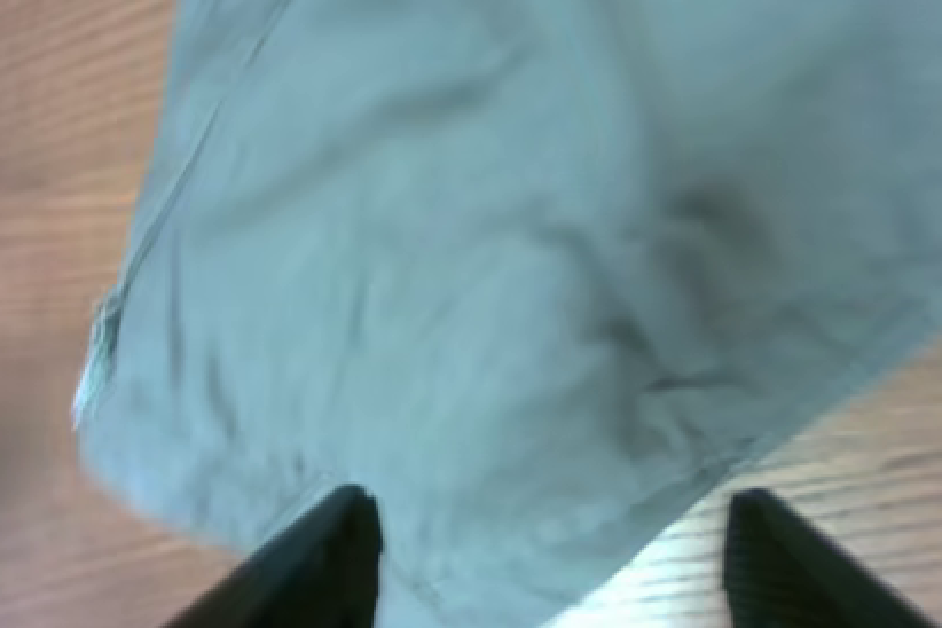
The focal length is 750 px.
From the jaws, how far left or right is the grey cloth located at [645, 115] (centimeters)? Format: JSON Positive means right. -> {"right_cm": 3.6}
how far do I still have to push forward to be even with the grey cloth
In centimeters, please. Format: JSON -> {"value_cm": 21.9}
